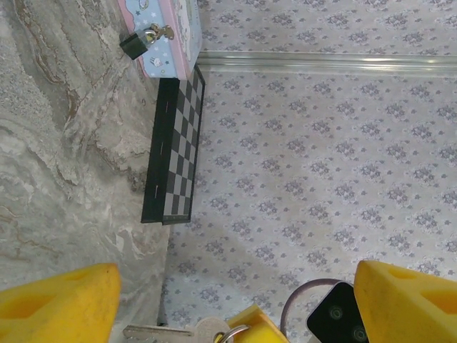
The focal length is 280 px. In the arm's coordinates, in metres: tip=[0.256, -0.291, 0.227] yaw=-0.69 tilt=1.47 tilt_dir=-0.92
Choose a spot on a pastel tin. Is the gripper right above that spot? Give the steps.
Pastel tin: pixel (172, 32)
Where the gripper would land: left of the picture
Offset right in the picture ~ 0.376 m
Offset up in the picture ~ -0.006 m
Picture right, in the arm's axes = (cos(yaw), sin(yaw)) = (cos(-0.69), sin(-0.69)) = (0.771, -0.637)
Picture up, in the arm's axes = (-sin(yaw), cos(yaw)) = (0.637, 0.771)
Move = offset right * picture right + offset up * picture up = 0.376 * (0.771, -0.637) + (-0.006) * (0.637, 0.771) = (0.286, -0.244) m
New position = tip + move = (0.256, -0.291) + (0.286, -0.244) = (0.542, -0.535) m
Distance to move = sqrt(0.286**2 + (-0.244)**2) = 0.376 m
Lined up (within 0.02 m)? 0.376 >= 0.02, so no
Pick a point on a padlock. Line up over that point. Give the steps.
Padlock: pixel (134, 44)
Where the gripper would land: left of the picture
Offset right in the picture ~ 0.353 m
Offset up in the picture ~ -0.018 m
Picture right, in the arm's axes = (cos(yaw), sin(yaw)) = (cos(-0.69), sin(-0.69)) = (0.771, -0.637)
Picture up, in the arm's axes = (-sin(yaw), cos(yaw)) = (0.637, 0.771)
Move = offset right * picture right + offset up * picture up = 0.353 * (0.771, -0.637) + (-0.018) * (0.637, 0.771) = (0.261, -0.239) m
New position = tip + move = (0.256, -0.291) + (0.261, -0.239) = (0.517, -0.530) m
Distance to move = sqrt(0.261**2 + (-0.239)**2) = 0.354 m
Already lined up (within 0.02 m)? 0.354 >= 0.02, so no
